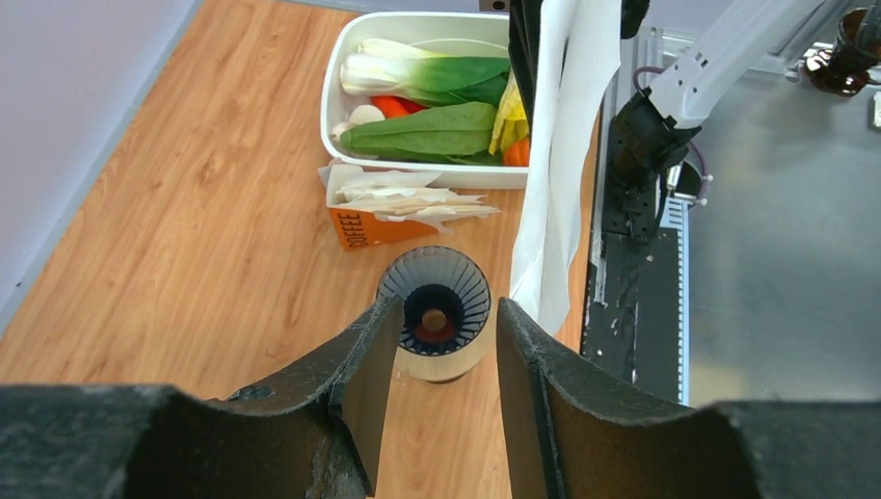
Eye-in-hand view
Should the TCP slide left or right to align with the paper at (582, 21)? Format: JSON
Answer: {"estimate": "right"}
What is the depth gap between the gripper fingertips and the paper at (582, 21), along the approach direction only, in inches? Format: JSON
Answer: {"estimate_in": 3.6}
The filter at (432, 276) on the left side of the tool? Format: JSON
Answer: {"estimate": true}
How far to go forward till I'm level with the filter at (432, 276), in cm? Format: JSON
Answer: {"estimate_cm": 16.7}
